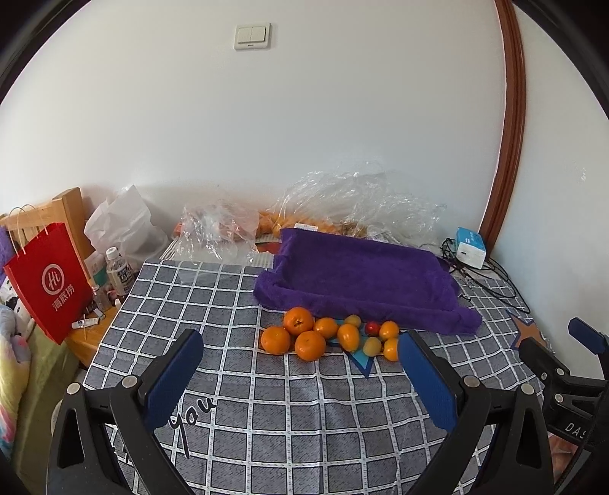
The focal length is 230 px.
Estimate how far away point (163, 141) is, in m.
0.51
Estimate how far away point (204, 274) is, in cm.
40.2
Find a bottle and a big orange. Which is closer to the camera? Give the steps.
Bottle: at (119, 272), depth ≈ 41.4 cm
Big orange: at (309, 346), depth ≈ 28.1 cm
Comparison: 28.1 < 41.4
Closer to the camera: big orange
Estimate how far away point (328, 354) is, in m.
0.30
